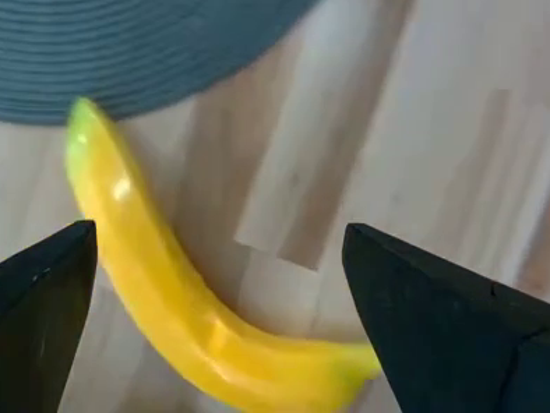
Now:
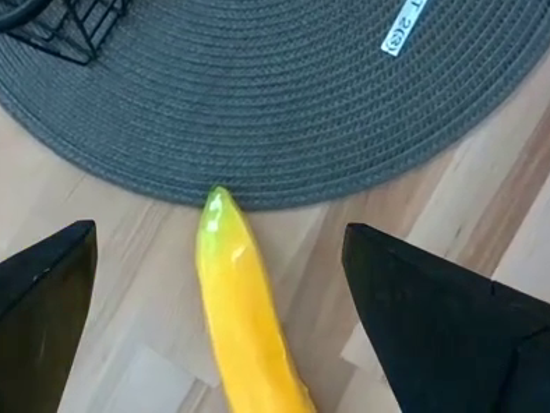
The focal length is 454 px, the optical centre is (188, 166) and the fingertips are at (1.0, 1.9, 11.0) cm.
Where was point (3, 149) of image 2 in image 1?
out of view
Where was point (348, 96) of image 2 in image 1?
out of view
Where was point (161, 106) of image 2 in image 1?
[22, 34]
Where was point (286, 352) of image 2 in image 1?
[182, 254]
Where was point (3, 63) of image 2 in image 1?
out of view
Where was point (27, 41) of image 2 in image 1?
out of view
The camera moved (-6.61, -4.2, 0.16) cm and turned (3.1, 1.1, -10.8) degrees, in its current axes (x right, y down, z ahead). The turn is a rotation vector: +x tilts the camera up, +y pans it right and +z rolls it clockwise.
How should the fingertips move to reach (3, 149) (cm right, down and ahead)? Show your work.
In image 1: out of view, so can't triangulate
Depth by eye ≈ 25.0 cm
Right of the camera = (x - centre x) · depth / focal length = (3 - 188) · 25.0 / 454 = -10.2 cm
Down from the camera = (y - centre y) · depth / focal length = (149 - 166) · 25.0 / 454 = -0.9 cm
Offset = (right, down, depth) - fingertips = (-10.2, -0.9, 25.0) - (1.0, 1.9, 11.0) = (-11.2, -2.8, 14.0) cm
Is that point where the fingertips would close? no
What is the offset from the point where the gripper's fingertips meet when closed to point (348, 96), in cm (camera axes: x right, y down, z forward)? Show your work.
In image 1: out of view, so can't triangulate
Depth by eye ≈ 23.4 cm
Right of the camera = (x - centre x) · depth / focal length = (348 - 188) · 23.4 / 454 = 8.2 cm
Down from the camera = (y - centre y) · depth / focal length = (96 - 166) · 23.4 / 454 = -3.6 cm
Offset = (right, down, depth) - fingertips = (8.2, -3.6, 23.4) - (1.0, 1.9, 11.0) = (7.2, -5.5, 12.4) cm
Is that point where the fingertips would close? no
